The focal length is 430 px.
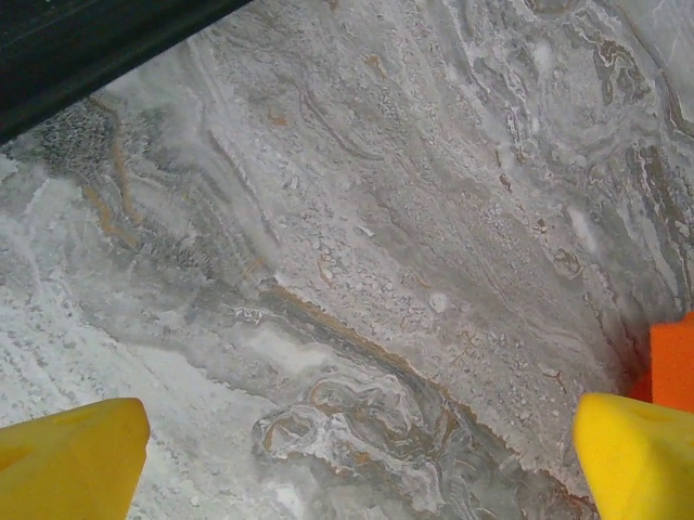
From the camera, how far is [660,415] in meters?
0.078

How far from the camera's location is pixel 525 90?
256 millimetres

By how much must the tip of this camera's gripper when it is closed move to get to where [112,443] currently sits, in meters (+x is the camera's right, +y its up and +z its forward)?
(-0.048, -0.001, -0.011)

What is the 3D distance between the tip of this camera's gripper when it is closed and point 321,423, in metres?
0.108

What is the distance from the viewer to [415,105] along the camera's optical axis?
22.7 centimetres

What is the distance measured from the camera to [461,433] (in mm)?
219

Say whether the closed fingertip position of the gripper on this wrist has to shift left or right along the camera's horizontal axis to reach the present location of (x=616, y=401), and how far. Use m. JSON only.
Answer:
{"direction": "right", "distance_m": 0.051}

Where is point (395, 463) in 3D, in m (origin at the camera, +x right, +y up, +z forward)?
(0.021, -0.098, 0.204)

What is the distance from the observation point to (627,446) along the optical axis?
7.6 centimetres

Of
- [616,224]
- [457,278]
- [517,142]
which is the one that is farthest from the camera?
[616,224]

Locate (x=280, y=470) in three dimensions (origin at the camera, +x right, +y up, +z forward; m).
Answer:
(-0.031, -0.092, 0.185)

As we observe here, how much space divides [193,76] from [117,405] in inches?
5.98

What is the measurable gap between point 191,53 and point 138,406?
0.158 m

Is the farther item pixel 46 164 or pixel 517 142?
pixel 517 142

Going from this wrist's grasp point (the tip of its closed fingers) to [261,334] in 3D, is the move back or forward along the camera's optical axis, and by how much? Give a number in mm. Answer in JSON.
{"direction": "forward", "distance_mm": 94}

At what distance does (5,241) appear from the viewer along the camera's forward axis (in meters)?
0.156

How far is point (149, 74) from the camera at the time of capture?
0.589ft

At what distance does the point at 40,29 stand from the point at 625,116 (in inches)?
12.76

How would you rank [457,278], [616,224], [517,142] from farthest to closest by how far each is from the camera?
1. [616,224]
2. [517,142]
3. [457,278]

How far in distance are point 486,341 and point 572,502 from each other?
0.109 meters

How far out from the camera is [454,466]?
216 mm

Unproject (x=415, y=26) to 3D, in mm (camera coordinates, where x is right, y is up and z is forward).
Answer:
(35, 128, 231)

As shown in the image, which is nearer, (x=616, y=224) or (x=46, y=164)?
(x=46, y=164)

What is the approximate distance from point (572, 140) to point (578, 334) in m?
0.121

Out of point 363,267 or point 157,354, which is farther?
point 363,267

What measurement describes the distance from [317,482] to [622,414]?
5.83 inches

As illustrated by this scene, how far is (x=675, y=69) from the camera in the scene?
311 mm
